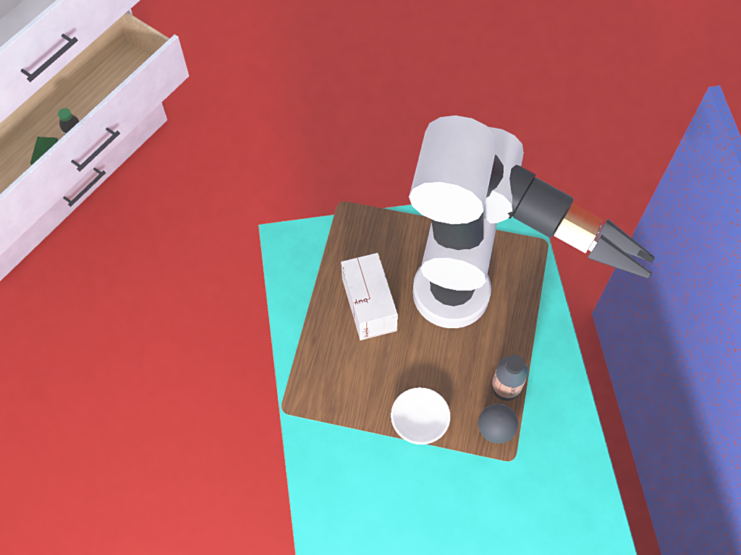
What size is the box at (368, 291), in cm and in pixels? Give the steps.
Actual size ≈ 14.5 cm
Edge pixels: (358, 257), (381, 335)
Size in the image = √((381 - 358)² + (335 - 257)²) = 81 px
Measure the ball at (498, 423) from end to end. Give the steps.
Actual size ≈ 6.5 cm
Edge pixels: (498, 403), (498, 443)
Size in the image = 443 - 403 = 40 px
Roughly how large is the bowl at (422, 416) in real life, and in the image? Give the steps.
Actual size ≈ 9.9 cm
Edge pixels: (391, 416), (449, 416)
Size in the image = 449 - 391 = 58 px
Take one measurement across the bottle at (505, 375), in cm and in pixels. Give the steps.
Actual size ≈ 5.0 cm
Edge pixels: (495, 372), (524, 382)
Size in the image = √((524 - 495)² + (382 - 372)²) = 31 px
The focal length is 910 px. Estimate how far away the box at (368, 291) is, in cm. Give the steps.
Depth = focal length · actual size / size in the image = 910 · 14.5 / 81 = 162.9 cm
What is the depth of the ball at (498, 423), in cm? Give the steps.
Depth = focal length · actual size / size in the image = 910 · 6.5 / 40 = 147.9 cm
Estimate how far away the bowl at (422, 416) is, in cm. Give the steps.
Depth = focal length · actual size / size in the image = 910 · 9.9 / 58 = 155.3 cm
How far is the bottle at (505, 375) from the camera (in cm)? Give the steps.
Depth = focal length · actual size / size in the image = 910 · 5.0 / 31 = 146.8 cm
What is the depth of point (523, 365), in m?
1.496
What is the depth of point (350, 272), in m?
1.619
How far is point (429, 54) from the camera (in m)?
2.844
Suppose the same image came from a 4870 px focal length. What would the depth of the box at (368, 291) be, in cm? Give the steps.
Depth = focal length · actual size / size in the image = 4870 · 14.5 / 81 = 871.8 cm
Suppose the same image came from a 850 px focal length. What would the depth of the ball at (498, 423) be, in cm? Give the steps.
Depth = focal length · actual size / size in the image = 850 · 6.5 / 40 = 138.1 cm
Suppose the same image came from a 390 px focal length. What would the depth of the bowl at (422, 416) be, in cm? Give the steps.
Depth = focal length · actual size / size in the image = 390 · 9.9 / 58 = 66.6 cm
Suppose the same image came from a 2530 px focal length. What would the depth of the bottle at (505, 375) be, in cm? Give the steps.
Depth = focal length · actual size / size in the image = 2530 · 5.0 / 31 = 408.1 cm
